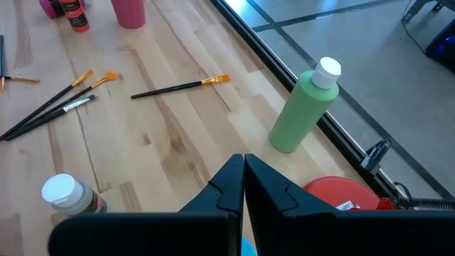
<question>Is the green bottle's width under 20 millimetres? Return JSON.</question>
<answer>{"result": false}</answer>
<question>Estimate depth: the green bottle. (Unit: mm) Return JSON.</question>
<answer>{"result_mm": 267}</answer>
<question>I'd like the distance from the camera to the workstation seen at (146, 148). (Unit: mm) Return JSON.</question>
<answer>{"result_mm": 351}</answer>
